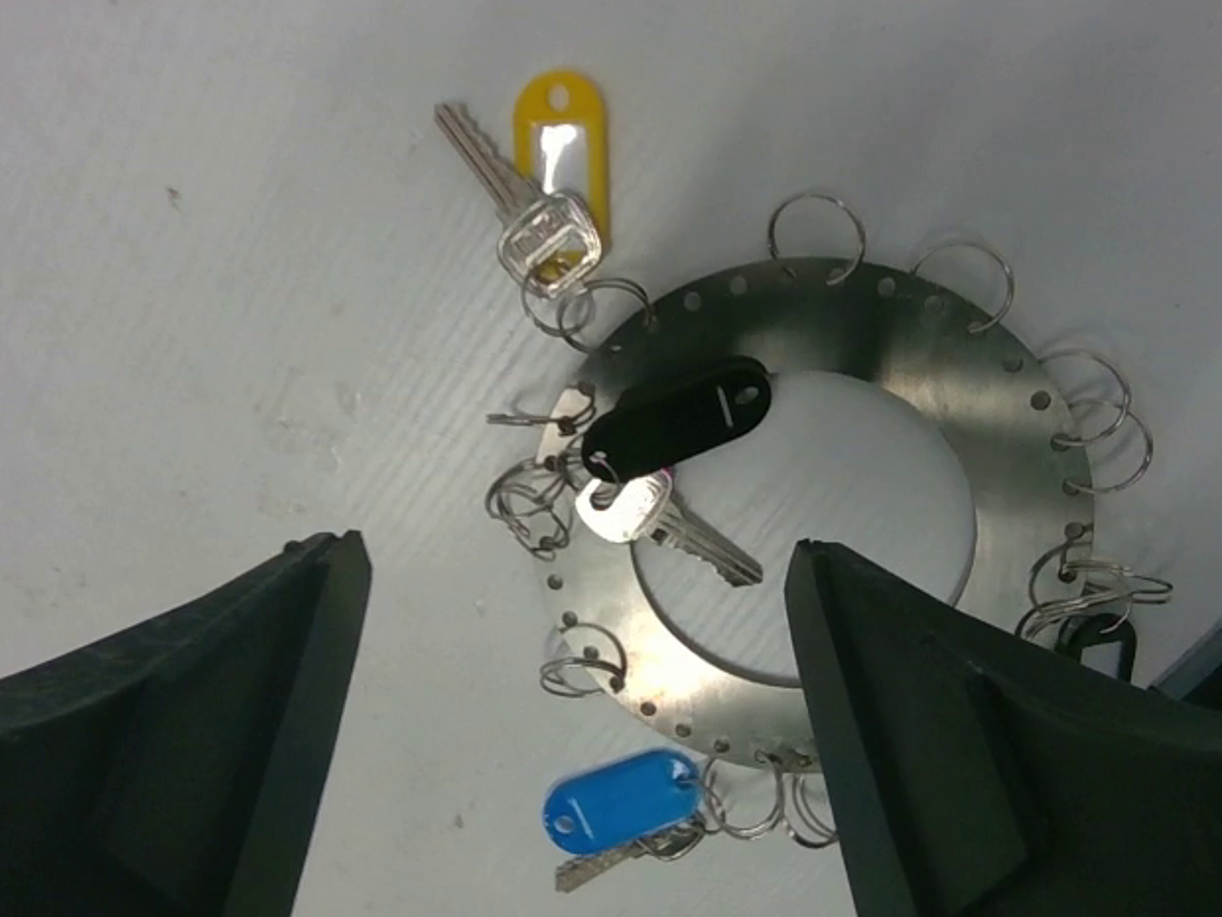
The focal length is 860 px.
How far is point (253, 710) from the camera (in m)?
0.100
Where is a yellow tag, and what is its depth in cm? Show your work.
Position in the image: (558, 113)
Endpoints: (514, 157), (605, 154)
Size in pixels = √((605 − 514)² + (157 − 154)²) = 91 px
True size ≈ 2.2 cm
Depth = focal length × true size ÷ size in pixels = 860 × 2.2 ÷ 91 = 20.8 cm
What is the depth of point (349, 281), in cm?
22.4
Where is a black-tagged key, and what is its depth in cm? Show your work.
Position in the image: (675, 419)
Endpoints: (582, 450), (769, 388)
Size in pixels = √((769 − 582)² + (450 − 388)²) = 197 px
True size ≈ 4.8 cm
Depth = focal length × true size ÷ size in pixels = 860 × 4.8 ÷ 197 = 21.0 cm
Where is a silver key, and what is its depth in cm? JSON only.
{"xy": [546, 241], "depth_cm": 21.2}
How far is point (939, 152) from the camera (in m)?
0.193
